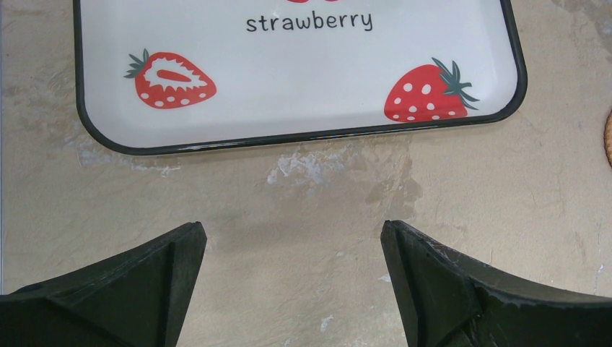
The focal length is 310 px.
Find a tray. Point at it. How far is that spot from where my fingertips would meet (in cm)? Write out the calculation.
Where the fingertips would meet: at (294, 229), depth: about 14.8 cm
Tray: at (209, 74), depth: about 24.3 cm
Forward = object depth - fingertip depth = 24.3 - 14.8 = 9.5 cm
Right of the fingertips: about -7.2 cm
Down from the fingertips: about -10.5 cm
Total distance = sqrt(forward^2 + right^2 + down^2) = sqrt(9.5^2 + (-7.2)^2 + (-10.5)^2) = 15.9 cm
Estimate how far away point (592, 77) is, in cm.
29.1
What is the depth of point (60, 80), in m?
0.232
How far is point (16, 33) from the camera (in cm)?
23.3
